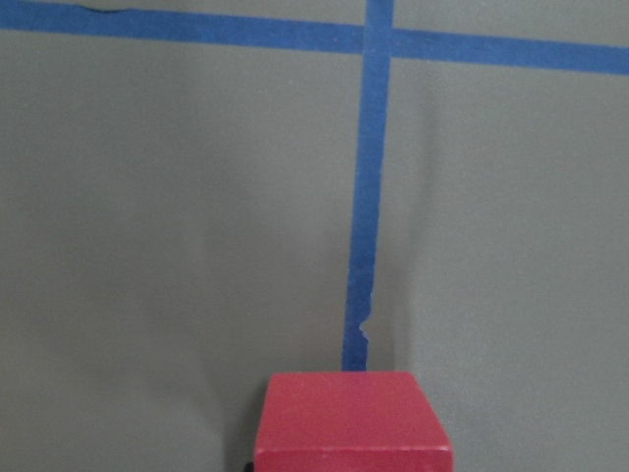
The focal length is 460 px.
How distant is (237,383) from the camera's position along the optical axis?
175 millimetres

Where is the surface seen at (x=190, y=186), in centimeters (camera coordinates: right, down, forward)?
(-4.5, -1.9, 16.6)

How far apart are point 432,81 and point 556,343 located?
4.42 inches

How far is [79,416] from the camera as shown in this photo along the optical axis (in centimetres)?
17.4

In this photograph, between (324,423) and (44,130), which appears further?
(44,130)

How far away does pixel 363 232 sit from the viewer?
0.171 meters

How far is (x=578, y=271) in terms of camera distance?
17.6cm

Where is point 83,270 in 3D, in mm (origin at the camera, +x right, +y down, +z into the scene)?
(-85, 12, 168)

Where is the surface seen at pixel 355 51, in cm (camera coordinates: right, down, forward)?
(1.5, -6.7, 16.4)

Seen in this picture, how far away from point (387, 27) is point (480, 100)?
0.043 meters

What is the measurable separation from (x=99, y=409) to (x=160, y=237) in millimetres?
71

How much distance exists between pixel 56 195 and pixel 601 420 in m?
0.228

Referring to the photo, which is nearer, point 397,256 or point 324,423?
point 324,423

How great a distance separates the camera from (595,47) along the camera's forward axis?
16.7cm

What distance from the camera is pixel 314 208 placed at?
0.169 metres

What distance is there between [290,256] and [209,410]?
0.068 meters

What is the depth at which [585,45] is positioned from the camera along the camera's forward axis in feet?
0.549

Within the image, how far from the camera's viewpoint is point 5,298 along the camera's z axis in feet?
0.551

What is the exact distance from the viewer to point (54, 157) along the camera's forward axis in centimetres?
16.3

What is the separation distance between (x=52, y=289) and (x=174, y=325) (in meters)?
0.046
